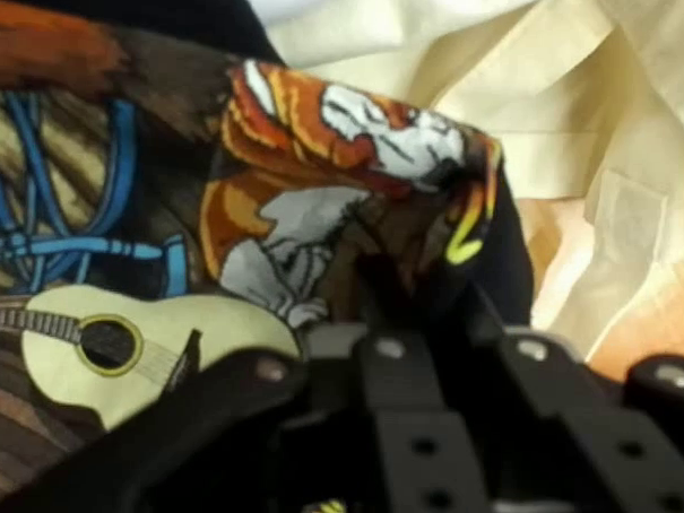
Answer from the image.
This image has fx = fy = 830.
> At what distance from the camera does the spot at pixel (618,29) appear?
About 29.9 centimetres.
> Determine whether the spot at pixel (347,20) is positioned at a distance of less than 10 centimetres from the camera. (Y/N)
N.
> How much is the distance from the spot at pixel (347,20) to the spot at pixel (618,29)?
About 12.9 centimetres.
